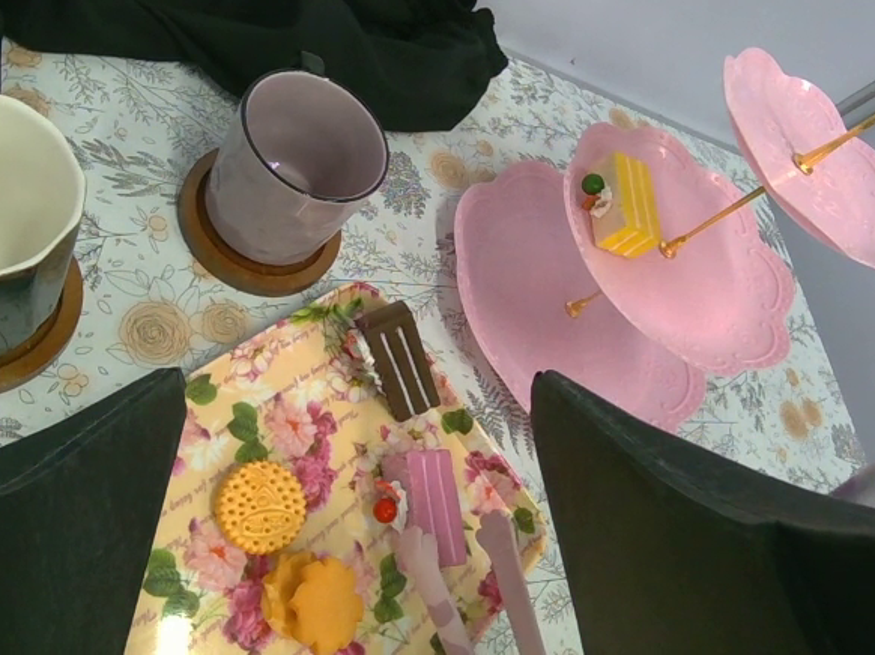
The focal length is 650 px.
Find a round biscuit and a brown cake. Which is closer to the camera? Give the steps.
Round biscuit: at (260, 505), depth ~ 33.5 cm
Brown cake: at (400, 359), depth ~ 39.2 cm
Depths: 33.5 < 39.2
Closer: round biscuit
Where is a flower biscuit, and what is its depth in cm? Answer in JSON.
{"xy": [317, 601], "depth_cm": 30.9}
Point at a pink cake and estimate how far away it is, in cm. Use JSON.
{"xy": [432, 504], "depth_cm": 36.6}
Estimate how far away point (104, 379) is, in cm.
34.1
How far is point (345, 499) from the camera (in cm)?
37.0
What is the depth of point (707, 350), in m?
0.417
